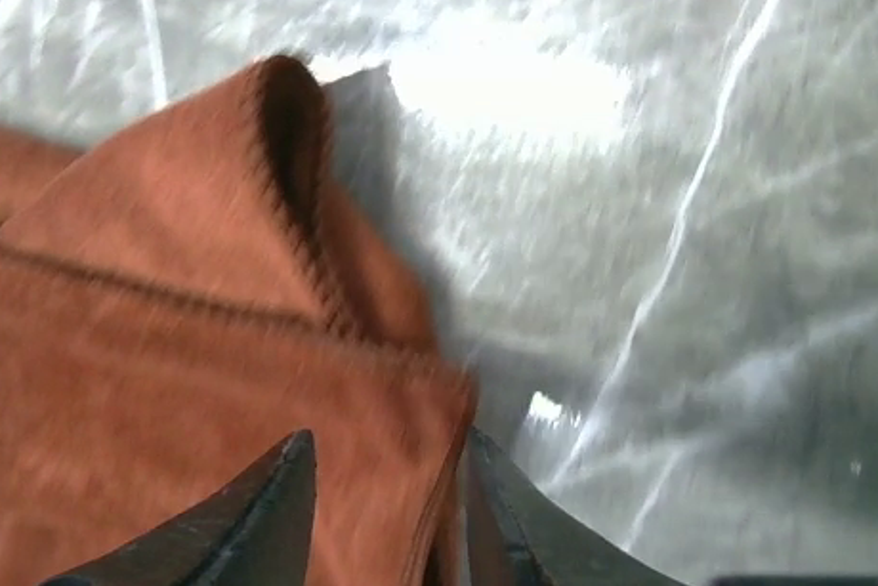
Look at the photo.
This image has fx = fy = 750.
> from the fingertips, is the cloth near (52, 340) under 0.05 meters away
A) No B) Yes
A
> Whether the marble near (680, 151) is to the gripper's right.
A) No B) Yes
B
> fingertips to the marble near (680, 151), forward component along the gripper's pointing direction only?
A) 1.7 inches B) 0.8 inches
A
